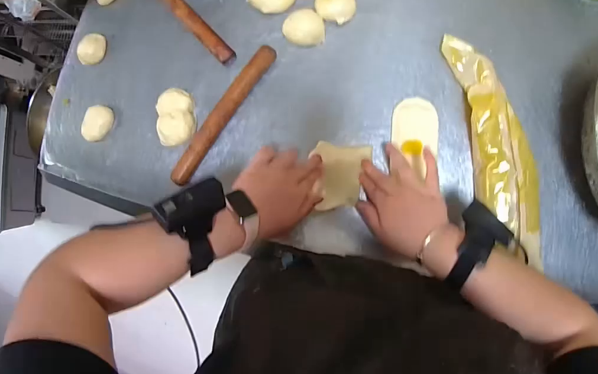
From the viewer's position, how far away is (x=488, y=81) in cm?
45.4

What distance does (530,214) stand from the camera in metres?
0.455

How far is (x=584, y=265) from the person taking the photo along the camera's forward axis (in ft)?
1.586

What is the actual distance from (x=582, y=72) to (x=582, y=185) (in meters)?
0.203

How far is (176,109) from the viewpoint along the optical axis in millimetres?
498

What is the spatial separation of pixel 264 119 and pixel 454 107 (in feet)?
0.922

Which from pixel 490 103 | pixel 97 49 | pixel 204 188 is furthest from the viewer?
pixel 97 49

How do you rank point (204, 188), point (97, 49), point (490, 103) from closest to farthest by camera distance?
point (204, 188) < point (490, 103) < point (97, 49)

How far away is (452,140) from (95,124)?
1.816 ft

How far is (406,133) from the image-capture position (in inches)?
19.52

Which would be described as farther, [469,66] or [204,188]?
[469,66]

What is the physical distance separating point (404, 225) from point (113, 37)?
0.549 meters

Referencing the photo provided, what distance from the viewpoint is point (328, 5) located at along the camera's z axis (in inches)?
19.10

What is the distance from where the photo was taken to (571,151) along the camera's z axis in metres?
0.484

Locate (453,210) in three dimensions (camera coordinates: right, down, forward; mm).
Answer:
(226, 35, 502)

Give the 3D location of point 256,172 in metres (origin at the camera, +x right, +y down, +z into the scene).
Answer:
(-0.050, -0.017, 0.424)

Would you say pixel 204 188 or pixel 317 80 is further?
pixel 317 80

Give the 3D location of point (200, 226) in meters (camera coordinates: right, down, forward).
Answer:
(-0.097, 0.039, 0.348)

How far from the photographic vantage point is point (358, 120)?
1.667ft

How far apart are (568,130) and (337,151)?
398 millimetres

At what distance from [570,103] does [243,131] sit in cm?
54.1

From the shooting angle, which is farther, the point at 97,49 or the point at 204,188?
the point at 97,49

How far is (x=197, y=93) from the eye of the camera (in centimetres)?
52.4
